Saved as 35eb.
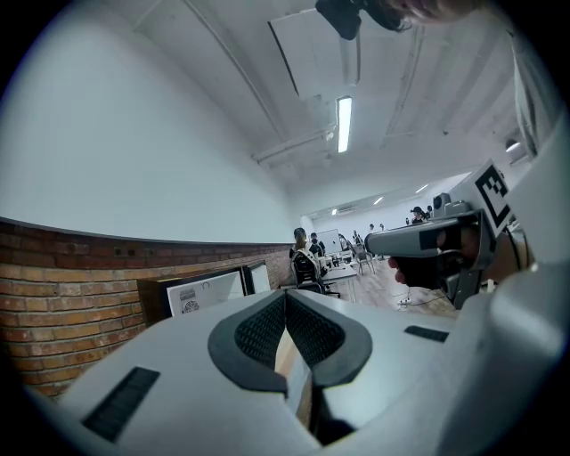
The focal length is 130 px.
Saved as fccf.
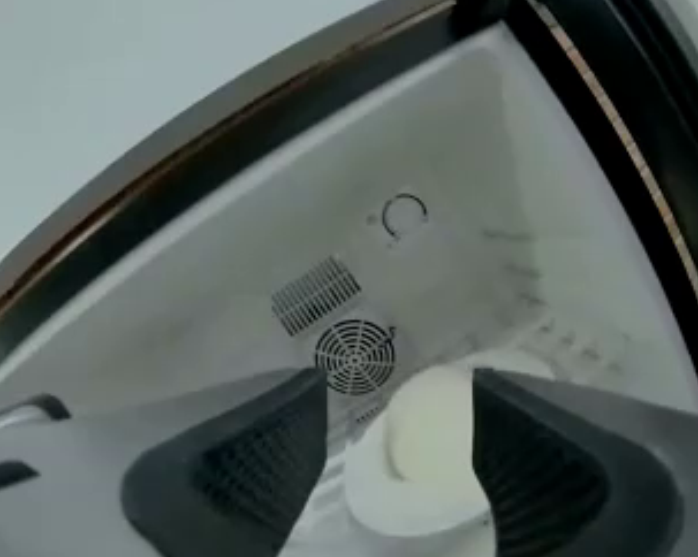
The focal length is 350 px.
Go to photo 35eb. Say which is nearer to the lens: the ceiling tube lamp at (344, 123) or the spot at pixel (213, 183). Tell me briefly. The spot at pixel (213, 183), by the look of it.
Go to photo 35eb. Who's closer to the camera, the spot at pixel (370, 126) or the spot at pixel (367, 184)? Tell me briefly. The spot at pixel (370, 126) is closer to the camera.
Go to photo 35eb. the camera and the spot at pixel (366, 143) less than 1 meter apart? No.
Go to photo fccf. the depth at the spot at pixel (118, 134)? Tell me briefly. Close to 0.41 meters.
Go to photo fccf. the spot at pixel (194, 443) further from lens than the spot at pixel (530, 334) No.
